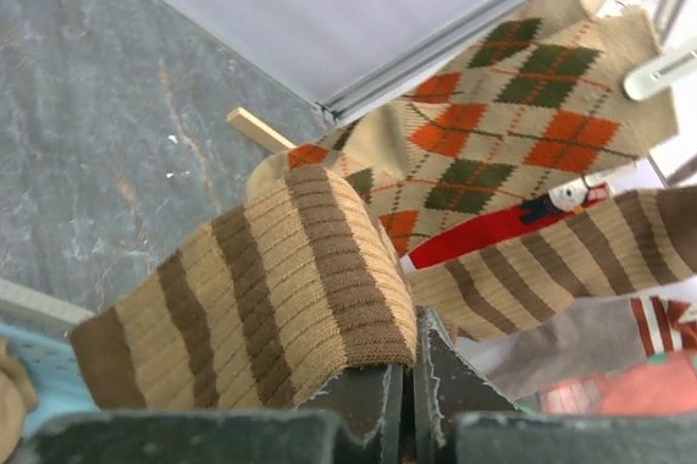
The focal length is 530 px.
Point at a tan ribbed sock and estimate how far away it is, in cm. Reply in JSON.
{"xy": [650, 236], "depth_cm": 26.0}
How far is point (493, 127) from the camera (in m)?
0.292
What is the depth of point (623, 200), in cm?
24.5
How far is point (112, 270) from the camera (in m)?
0.436
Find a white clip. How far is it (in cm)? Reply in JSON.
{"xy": [653, 77], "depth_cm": 25.8}
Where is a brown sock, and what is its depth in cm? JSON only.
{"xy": [272, 307], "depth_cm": 11.7}
